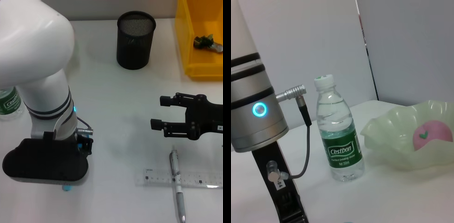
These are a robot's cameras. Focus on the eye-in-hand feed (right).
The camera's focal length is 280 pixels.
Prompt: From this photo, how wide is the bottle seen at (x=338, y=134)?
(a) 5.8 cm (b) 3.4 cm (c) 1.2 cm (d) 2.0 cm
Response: a

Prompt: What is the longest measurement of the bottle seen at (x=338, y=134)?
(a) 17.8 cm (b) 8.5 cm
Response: a

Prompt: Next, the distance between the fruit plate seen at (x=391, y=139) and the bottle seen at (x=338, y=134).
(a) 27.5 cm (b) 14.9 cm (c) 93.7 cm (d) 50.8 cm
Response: b

